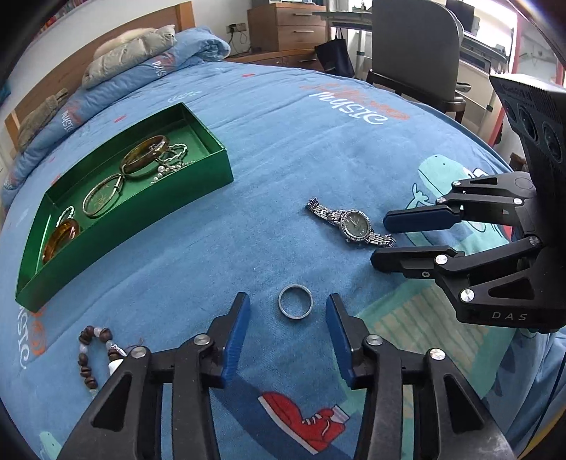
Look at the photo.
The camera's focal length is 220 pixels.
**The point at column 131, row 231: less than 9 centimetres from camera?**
no

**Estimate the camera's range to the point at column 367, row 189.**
17.3 centimetres

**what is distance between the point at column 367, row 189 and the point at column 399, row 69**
90.9 centimetres

